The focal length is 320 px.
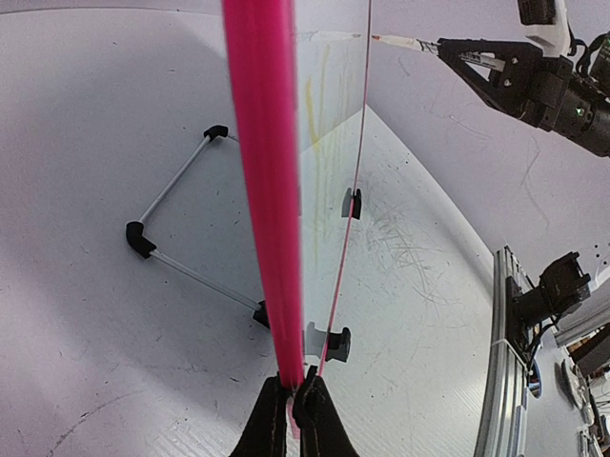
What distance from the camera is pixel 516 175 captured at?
56.7 centimetres

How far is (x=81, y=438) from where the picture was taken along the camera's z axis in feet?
0.360

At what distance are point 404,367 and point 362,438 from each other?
0.089 m

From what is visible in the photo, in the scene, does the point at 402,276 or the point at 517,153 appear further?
the point at 517,153

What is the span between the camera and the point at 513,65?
202 mm

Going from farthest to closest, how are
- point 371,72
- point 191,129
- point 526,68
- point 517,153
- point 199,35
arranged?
1. point 371,72
2. point 517,153
3. point 199,35
4. point 191,129
5. point 526,68

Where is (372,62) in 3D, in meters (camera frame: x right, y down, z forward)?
(0.163, -0.347, 0.632)

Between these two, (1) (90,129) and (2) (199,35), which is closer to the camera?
(1) (90,129)

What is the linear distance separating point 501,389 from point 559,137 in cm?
49.3

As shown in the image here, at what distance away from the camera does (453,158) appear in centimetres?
62.6

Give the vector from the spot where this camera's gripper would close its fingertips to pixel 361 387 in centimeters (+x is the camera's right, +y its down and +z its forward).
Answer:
(5.1, 7.8, 13.6)

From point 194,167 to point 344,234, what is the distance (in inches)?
6.44

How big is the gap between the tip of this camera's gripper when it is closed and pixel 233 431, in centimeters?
10.2

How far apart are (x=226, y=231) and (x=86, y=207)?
10.5 cm

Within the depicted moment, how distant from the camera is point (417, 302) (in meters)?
0.343

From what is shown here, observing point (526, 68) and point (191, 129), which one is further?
point (191, 129)

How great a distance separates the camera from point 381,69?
627 millimetres

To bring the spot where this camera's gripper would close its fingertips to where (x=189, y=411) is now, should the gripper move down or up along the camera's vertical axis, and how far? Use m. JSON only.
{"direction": "down", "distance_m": 0.053}

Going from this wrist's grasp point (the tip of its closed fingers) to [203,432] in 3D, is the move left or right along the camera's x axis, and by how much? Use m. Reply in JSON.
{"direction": "left", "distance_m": 0.052}

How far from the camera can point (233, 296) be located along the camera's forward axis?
0.704 ft

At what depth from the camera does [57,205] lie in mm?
169

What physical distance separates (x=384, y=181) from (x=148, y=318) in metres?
0.387

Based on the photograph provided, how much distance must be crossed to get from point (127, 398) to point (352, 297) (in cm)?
20.4

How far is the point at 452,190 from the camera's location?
0.653 metres

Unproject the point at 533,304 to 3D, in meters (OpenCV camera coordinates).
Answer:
(0.405, 0.140, 0.443)

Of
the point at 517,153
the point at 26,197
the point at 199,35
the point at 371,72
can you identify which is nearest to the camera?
the point at 26,197

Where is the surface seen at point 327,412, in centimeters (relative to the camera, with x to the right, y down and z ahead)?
(0.8, 4.7, 7.1)
